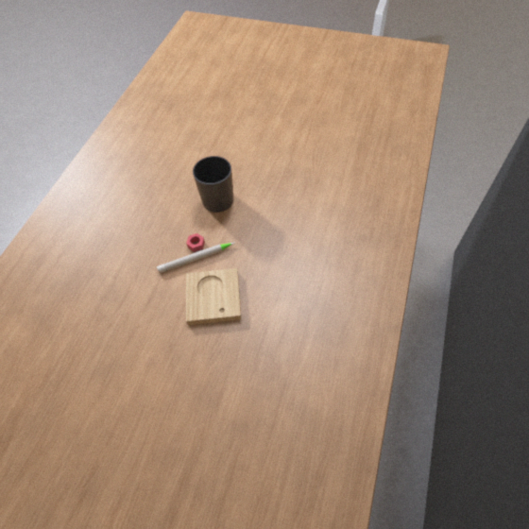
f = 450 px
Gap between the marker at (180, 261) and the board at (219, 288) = 0.9 inches
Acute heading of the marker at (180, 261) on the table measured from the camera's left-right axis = 22°
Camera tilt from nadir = 33°
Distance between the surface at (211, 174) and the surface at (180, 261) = 6.6 inches
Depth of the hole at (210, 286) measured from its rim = 0.2 inches
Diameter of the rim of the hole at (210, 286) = 1.6 inches
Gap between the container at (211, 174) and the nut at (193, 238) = 2.2 inches
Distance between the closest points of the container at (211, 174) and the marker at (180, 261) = 2.8 inches
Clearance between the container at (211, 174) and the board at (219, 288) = 4.9 inches
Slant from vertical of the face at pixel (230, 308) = 90°
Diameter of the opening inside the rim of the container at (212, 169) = 2.4 inches
